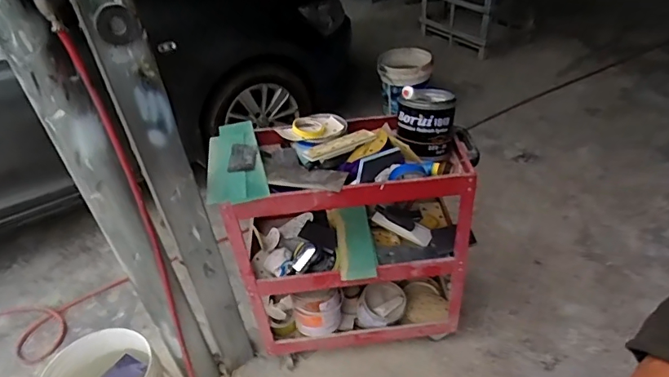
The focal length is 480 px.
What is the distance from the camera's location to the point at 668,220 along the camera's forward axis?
6.707ft

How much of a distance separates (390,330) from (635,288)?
0.985 metres

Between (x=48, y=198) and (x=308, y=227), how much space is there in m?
1.342

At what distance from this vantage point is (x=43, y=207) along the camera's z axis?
213.3 centimetres

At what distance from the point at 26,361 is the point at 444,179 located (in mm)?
1655

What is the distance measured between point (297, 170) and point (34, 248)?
5.258 ft

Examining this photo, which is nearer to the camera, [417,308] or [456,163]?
[456,163]

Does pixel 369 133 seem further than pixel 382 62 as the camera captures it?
No

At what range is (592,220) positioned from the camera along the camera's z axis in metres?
2.088

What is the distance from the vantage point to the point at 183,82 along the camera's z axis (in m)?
2.178

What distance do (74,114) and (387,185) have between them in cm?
69.1

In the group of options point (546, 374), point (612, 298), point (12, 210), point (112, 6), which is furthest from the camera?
point (12, 210)

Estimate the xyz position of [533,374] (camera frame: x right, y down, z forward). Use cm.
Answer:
(66.3, 61.6, 152.1)

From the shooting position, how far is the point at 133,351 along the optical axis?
4.641ft

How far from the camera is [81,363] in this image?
127.4cm

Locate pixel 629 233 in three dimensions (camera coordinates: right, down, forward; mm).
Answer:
(1252, 194, 1971)

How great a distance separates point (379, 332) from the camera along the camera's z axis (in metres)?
1.568

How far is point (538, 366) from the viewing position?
5.059 ft

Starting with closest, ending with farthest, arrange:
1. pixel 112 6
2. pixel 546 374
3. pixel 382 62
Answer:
pixel 112 6, pixel 546 374, pixel 382 62

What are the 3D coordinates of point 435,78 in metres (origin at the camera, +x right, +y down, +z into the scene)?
(0.602, -0.641, 2.855)

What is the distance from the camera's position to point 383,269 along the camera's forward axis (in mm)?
1374

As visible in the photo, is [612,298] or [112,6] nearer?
[112,6]

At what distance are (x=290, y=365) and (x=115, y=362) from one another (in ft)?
1.800
